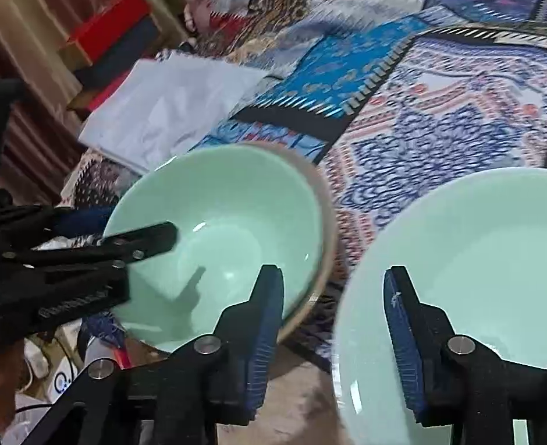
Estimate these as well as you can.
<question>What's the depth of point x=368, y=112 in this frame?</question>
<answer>0.294 m</answer>
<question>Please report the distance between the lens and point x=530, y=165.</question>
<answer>0.188 m</answer>
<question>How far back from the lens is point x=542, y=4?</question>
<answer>0.367 m</answer>
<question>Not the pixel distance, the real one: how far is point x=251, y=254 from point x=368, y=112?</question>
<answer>0.162 m</answer>
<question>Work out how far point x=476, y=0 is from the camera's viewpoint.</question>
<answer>0.399 m</answer>
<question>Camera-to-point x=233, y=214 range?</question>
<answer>0.249 m</answer>
